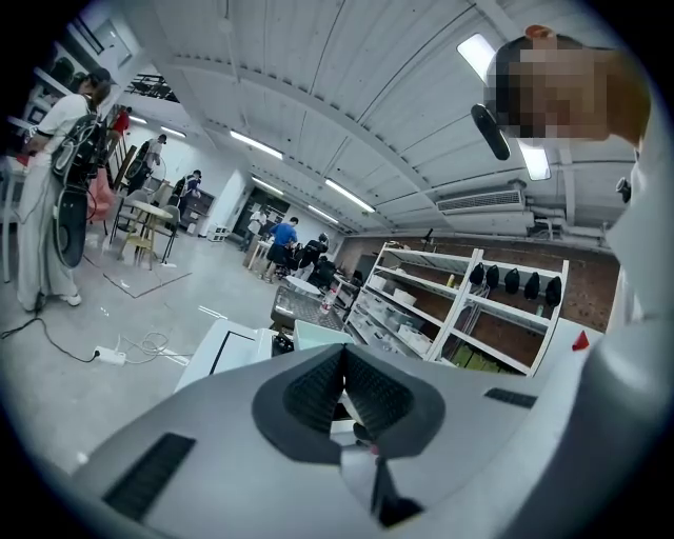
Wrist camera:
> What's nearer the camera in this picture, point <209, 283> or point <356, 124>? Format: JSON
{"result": "point <356, 124>"}
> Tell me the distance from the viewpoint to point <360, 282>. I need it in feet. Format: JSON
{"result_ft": 14.1}
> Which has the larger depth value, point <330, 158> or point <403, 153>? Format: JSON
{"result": "point <330, 158>"}
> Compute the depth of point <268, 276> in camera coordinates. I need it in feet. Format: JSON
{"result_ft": 12.5}
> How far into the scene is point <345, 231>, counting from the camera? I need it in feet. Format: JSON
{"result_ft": 18.3}
